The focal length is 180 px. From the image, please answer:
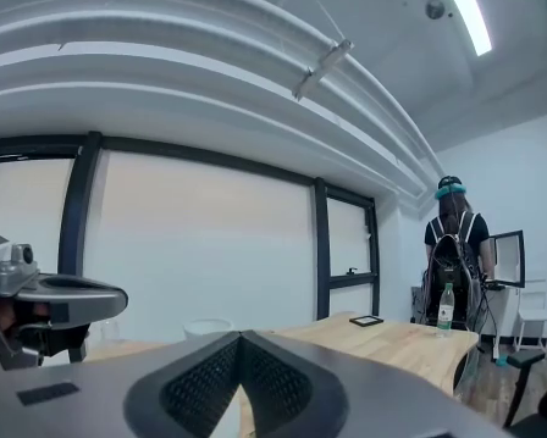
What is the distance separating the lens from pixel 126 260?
80.2 cm

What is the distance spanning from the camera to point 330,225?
1724 mm

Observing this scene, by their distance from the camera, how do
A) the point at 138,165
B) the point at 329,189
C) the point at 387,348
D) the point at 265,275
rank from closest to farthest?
the point at 387,348, the point at 138,165, the point at 265,275, the point at 329,189

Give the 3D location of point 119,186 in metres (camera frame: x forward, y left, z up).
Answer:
(0.856, 0.892, 0.223)

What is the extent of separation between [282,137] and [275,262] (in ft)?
2.834

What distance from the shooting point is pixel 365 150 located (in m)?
1.623

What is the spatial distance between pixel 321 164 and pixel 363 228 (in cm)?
104.5

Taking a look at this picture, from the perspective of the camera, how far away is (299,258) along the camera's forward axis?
147.3 cm

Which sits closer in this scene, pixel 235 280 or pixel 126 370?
pixel 126 370

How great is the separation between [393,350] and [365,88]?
4.287 feet

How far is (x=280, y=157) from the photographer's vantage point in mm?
1335

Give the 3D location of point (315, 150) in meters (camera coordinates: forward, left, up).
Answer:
(1.292, -0.302, 0.483)

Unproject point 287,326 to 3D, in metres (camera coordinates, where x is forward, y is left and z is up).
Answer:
(1.294, -0.131, -0.828)

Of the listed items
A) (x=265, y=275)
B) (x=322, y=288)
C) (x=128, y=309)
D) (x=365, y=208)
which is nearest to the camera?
(x=128, y=309)

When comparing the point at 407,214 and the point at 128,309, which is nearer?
the point at 128,309

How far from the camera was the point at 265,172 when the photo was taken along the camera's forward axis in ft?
4.602

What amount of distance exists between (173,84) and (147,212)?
29.63 inches

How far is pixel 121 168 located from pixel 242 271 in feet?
3.343

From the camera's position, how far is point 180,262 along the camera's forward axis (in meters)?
0.969

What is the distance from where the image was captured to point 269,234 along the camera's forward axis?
1355 mm

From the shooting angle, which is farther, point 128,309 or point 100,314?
point 128,309

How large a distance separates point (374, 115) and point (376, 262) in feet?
4.990

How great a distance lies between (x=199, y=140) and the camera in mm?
1053
